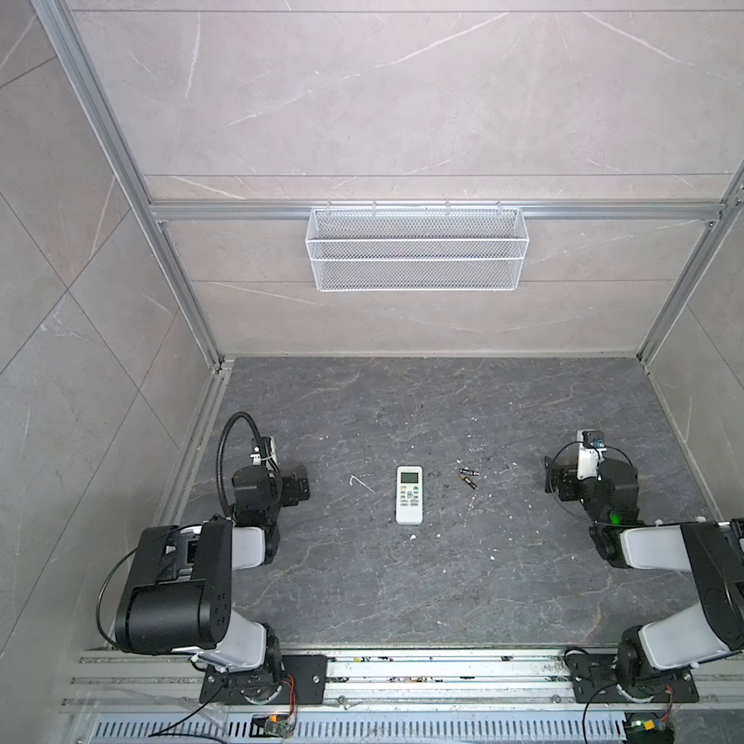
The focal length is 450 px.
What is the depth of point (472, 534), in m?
0.918
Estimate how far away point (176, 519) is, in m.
0.957
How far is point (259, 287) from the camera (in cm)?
108.8
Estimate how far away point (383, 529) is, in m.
0.921
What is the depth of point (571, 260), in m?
1.047
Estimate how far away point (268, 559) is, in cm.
71.0
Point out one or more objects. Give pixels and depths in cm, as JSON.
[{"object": "white wire mesh basket", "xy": [363, 256], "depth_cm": 89.6}]
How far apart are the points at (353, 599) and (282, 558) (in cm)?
16.5
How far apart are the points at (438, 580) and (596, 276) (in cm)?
77.7
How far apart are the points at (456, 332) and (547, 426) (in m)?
0.342
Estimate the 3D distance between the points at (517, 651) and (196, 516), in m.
0.679
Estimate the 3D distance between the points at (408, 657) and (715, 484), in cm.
77.1
